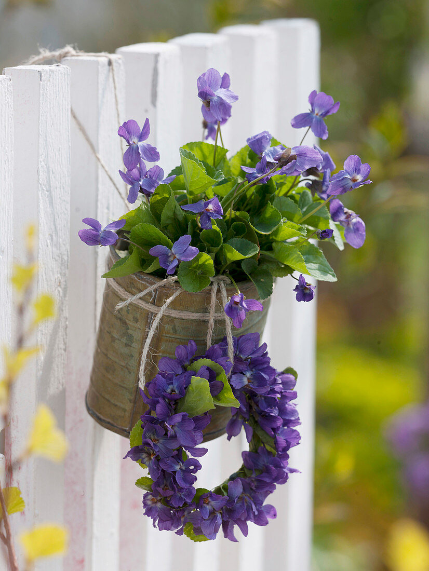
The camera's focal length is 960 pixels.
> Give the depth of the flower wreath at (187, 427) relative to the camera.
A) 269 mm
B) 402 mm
B)
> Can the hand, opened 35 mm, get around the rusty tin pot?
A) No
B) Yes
A)
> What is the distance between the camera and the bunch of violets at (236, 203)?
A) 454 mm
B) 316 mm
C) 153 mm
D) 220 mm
A)
